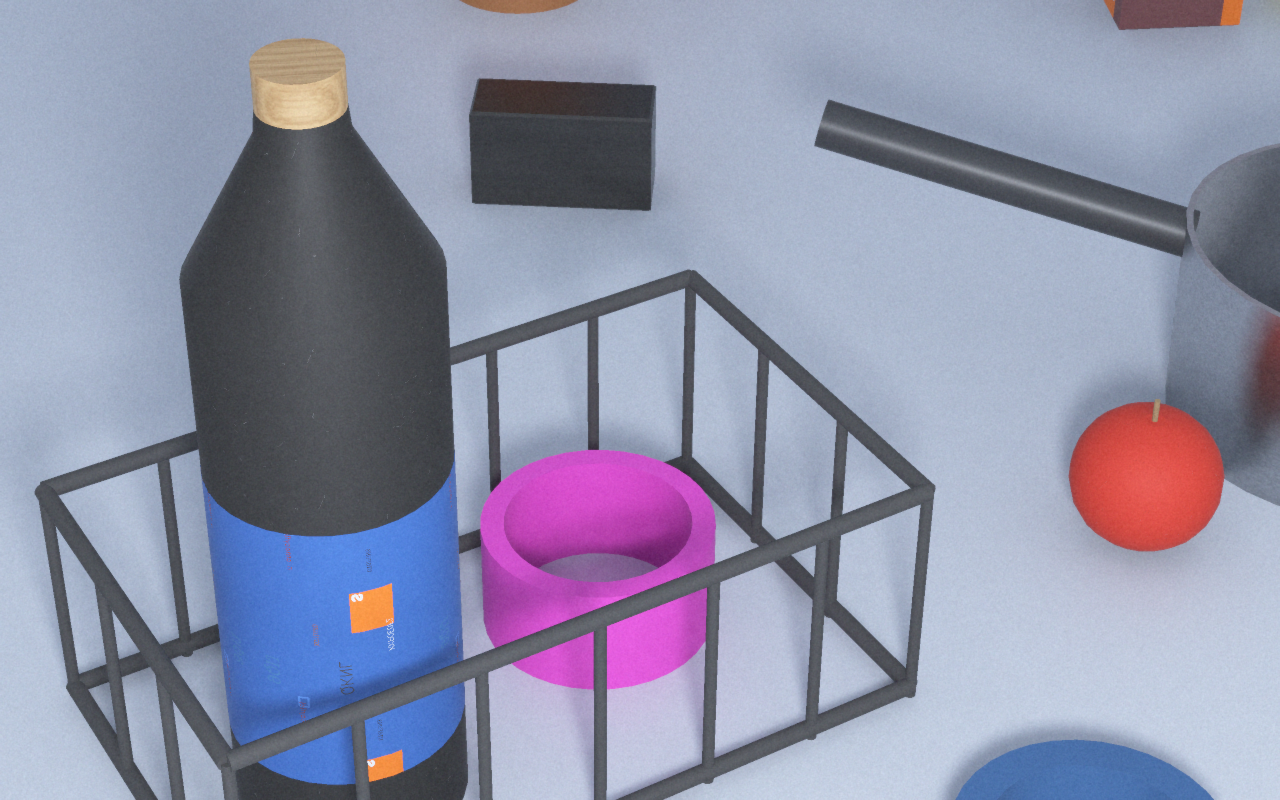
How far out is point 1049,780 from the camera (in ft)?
3.25

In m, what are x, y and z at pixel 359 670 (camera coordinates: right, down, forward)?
(-0.098, 0.094, 0.923)

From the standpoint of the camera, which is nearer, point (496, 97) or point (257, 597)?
point (257, 597)

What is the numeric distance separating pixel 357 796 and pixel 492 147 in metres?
0.49

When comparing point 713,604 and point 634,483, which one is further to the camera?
point 634,483

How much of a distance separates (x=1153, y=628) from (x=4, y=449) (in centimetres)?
50.7

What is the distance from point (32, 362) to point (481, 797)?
396 mm

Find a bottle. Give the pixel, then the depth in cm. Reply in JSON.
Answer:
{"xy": [326, 445], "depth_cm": 86.4}

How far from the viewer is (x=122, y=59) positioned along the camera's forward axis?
57.74 inches

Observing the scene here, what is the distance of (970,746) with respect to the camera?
1030 mm

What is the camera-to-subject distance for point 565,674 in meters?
1.05

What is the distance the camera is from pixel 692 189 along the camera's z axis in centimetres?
136.1

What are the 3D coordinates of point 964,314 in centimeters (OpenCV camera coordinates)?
(15.6, -4.1, 127.1)

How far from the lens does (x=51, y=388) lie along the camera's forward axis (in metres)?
1.22

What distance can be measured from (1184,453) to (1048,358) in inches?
6.22

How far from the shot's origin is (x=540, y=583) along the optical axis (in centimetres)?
103.3

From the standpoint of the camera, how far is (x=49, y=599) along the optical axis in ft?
3.60

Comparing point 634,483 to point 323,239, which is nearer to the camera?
point 323,239
